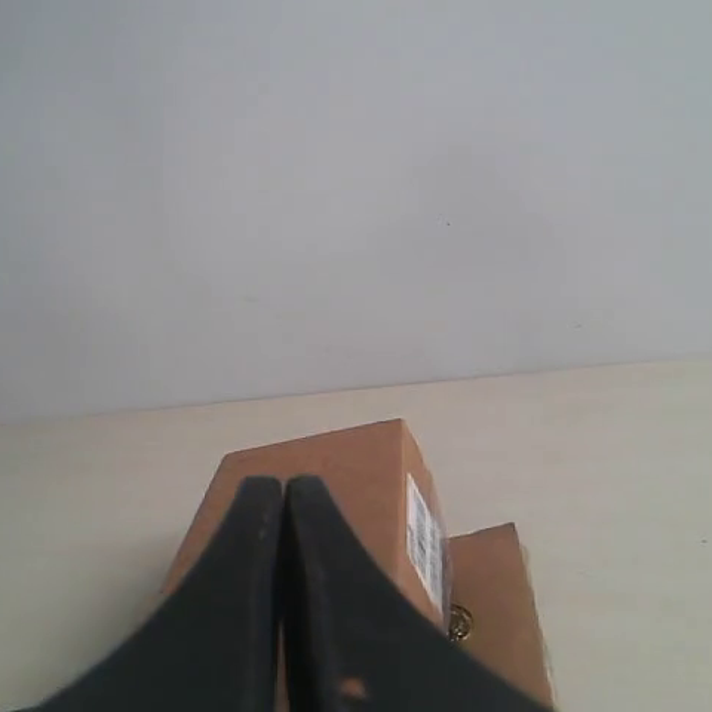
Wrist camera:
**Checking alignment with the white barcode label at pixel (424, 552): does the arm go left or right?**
right

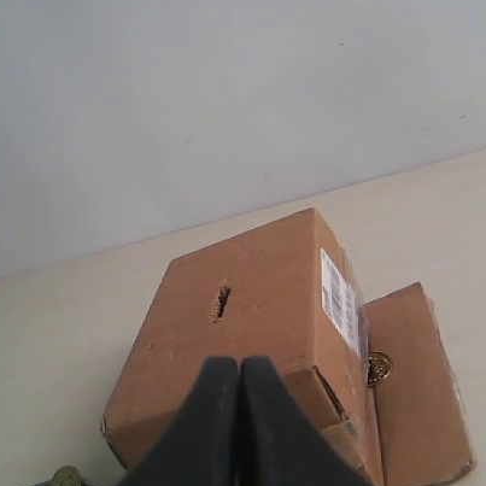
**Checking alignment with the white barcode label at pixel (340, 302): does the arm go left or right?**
right

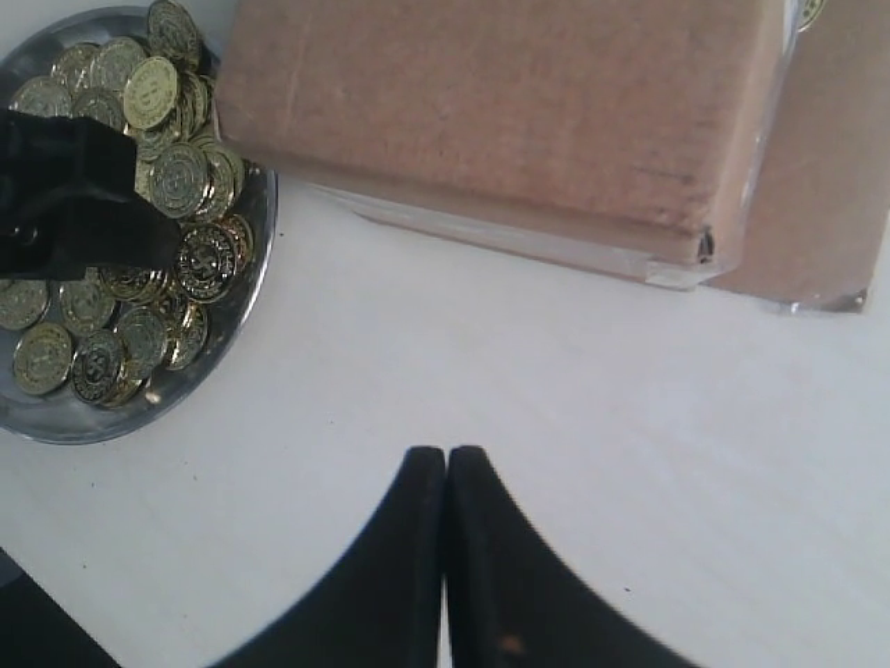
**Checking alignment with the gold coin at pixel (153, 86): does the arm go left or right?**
left

